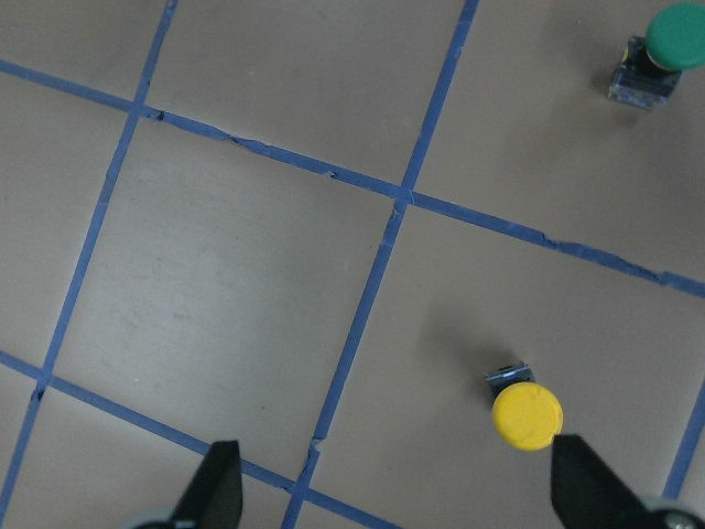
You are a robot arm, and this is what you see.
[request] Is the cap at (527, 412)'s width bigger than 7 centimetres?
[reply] nope
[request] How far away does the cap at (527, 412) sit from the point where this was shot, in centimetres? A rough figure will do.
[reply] 29 centimetres
